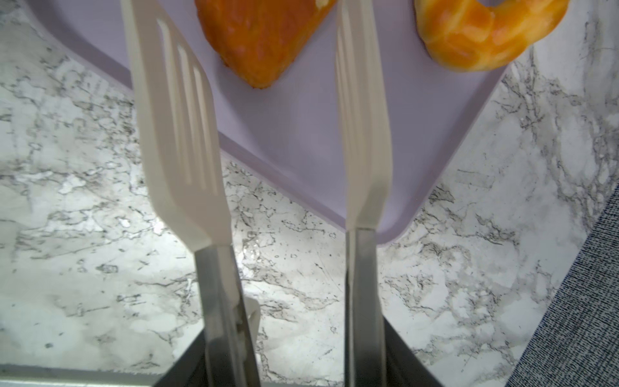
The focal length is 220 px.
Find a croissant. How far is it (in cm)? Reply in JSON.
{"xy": [476, 36], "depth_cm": 14.7}
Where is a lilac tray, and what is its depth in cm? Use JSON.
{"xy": [276, 124], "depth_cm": 14.6}
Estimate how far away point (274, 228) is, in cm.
16.4
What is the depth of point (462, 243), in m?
0.236
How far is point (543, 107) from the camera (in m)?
0.230
